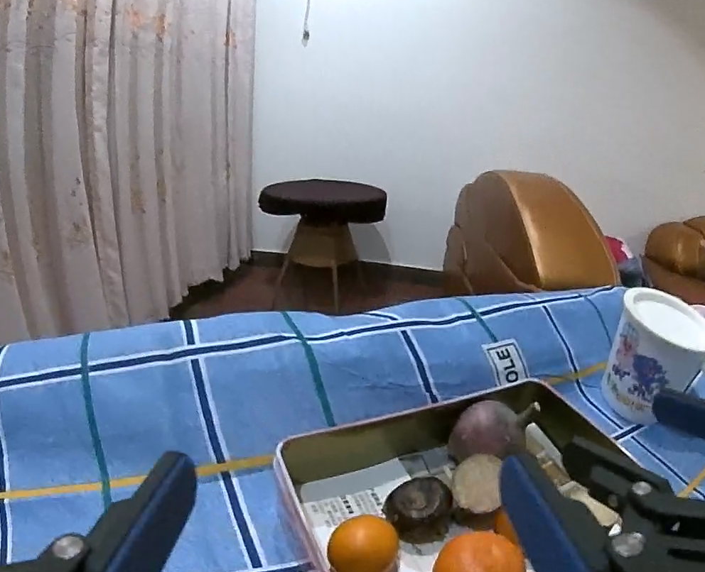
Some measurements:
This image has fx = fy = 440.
The point at <283, 3> is at a depth of 2.05 metres.
In this image, the depth of the point at <414, 140> is roughly 2.29 metres.
Comparing the point at <450, 130> with the point at <77, 150>, the nearer to the camera is the point at <77, 150>.
The camera sees the point at <369, 79> at a depth of 2.19 metres.
